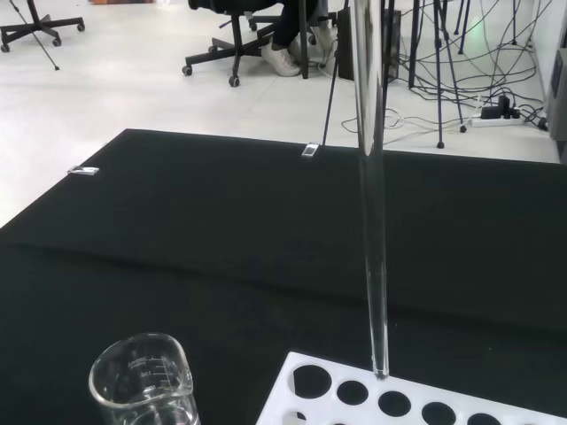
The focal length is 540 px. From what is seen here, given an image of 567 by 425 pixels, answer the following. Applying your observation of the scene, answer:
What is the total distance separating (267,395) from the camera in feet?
1.573

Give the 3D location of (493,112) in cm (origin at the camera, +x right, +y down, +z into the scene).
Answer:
(95.8, -46.5, 251.7)

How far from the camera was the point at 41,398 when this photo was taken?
492 millimetres

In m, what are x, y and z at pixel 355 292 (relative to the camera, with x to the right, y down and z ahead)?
(0.075, 0.085, 0.579)

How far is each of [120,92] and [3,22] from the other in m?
1.804

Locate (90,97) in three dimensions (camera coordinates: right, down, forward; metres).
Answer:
(-1.085, -0.644, 3.032)

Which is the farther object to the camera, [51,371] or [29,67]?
[29,67]

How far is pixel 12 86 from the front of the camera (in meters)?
3.243

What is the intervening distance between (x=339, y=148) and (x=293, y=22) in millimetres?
2340

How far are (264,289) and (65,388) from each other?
0.705ft

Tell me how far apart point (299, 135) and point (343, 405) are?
6.947 feet

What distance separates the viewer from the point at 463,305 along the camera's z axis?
0.554 meters

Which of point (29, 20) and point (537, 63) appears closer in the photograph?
point (537, 63)

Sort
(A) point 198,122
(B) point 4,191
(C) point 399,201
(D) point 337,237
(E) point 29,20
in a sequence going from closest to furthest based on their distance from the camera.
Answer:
(D) point 337,237 → (C) point 399,201 → (B) point 4,191 → (A) point 198,122 → (E) point 29,20

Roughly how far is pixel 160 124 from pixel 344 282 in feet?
7.493

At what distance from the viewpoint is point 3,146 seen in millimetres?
2591

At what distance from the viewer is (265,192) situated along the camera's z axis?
754 mm

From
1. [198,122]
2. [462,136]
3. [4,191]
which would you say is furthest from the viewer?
[198,122]

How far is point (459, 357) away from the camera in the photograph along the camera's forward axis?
501 millimetres

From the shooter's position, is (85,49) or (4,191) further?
(85,49)

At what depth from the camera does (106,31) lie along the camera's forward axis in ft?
13.440

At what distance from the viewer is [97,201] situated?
76.3cm

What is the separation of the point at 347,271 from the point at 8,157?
2343 millimetres
